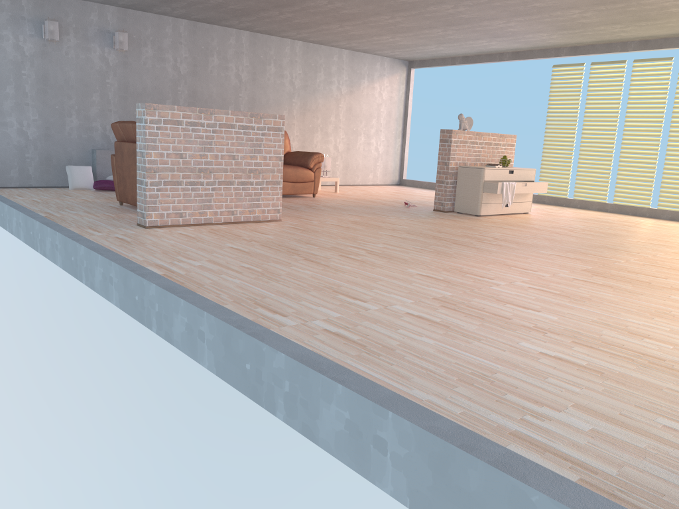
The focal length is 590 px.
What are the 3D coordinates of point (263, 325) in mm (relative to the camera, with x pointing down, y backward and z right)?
(320, -2666, -344)

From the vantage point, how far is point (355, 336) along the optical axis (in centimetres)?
258

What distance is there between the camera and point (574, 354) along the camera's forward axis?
251cm

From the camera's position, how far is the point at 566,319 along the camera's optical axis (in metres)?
3.04

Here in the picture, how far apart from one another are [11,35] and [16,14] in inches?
10.4

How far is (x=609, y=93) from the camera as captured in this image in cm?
879

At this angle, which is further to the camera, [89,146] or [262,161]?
[89,146]

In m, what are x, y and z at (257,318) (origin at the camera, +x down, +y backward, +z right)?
(0.30, -2.76, -0.38)

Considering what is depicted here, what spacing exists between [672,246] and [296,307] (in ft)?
14.6

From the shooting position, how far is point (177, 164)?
5.17m

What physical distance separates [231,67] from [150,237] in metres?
5.42

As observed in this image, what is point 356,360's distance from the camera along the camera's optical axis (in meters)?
2.29

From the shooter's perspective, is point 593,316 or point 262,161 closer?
point 593,316

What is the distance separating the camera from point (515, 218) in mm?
7427

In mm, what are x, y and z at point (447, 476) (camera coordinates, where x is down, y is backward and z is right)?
(540, -1429, 263)

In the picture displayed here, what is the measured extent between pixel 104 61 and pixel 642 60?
755 cm

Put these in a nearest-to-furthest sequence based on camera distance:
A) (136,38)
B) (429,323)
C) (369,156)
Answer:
(429,323), (136,38), (369,156)

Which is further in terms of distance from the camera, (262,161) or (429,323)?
(262,161)

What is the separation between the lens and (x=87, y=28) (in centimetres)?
786

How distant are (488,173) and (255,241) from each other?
3.71 meters

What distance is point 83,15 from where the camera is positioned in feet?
25.6

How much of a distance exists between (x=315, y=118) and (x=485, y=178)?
420 cm

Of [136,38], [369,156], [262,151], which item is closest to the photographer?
[262,151]
